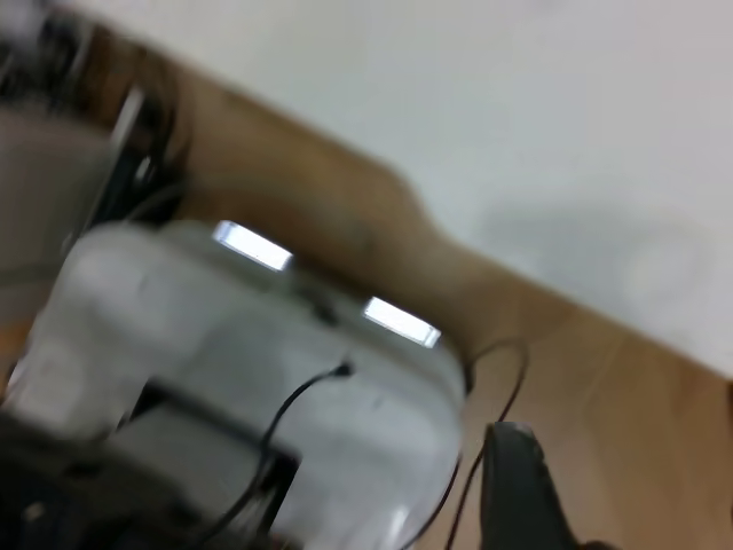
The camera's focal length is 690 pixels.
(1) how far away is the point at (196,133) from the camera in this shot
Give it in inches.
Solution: 53.7
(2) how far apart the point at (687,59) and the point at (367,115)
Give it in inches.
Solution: 7.8
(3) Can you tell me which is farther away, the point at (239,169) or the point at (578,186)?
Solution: point at (239,169)
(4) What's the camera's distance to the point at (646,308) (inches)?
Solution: 17.8
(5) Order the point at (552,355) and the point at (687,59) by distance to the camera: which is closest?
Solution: point at (687,59)
